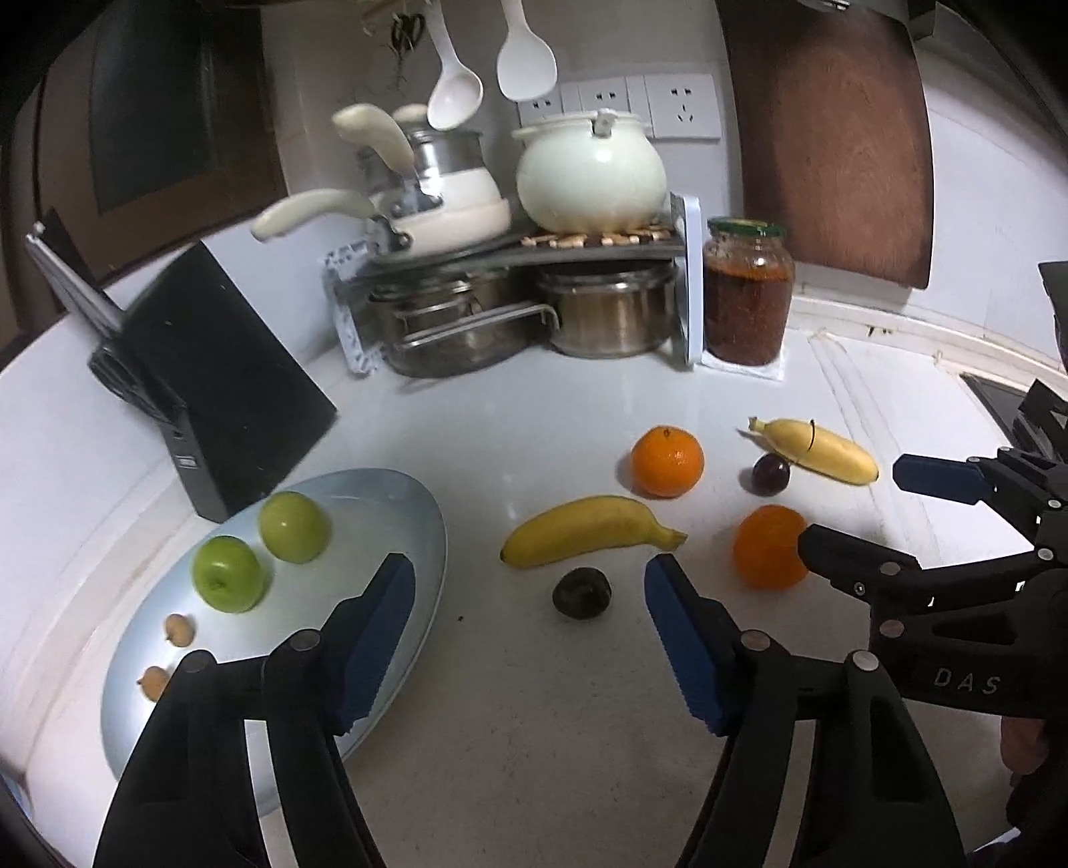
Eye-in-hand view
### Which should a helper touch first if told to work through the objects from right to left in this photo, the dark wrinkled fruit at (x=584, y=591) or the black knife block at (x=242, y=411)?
the dark wrinkled fruit

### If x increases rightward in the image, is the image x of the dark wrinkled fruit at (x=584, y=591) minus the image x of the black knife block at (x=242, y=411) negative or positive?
positive

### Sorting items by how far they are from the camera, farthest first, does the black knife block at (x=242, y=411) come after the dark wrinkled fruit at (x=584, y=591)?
no

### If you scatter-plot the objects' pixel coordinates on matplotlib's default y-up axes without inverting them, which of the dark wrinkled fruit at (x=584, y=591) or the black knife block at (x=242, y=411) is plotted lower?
the black knife block

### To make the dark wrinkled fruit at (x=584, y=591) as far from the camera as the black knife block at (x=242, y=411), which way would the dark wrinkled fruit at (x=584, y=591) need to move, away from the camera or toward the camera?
away from the camera

